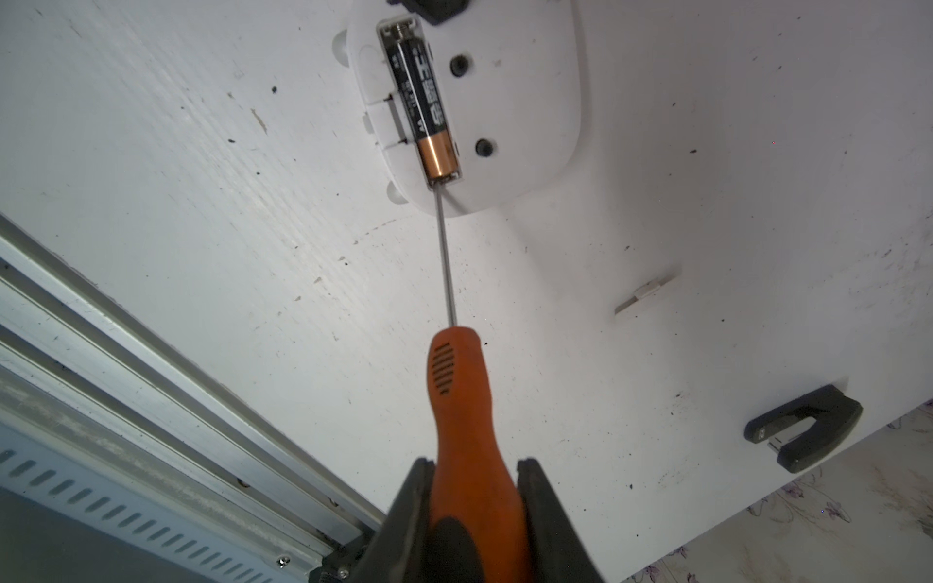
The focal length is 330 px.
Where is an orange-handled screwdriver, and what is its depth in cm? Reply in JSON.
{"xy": [477, 531], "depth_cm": 6.0}
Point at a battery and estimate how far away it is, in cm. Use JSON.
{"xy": [406, 51], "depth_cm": 12.3}
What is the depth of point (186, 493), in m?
0.226
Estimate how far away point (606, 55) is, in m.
0.171
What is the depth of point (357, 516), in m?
0.279
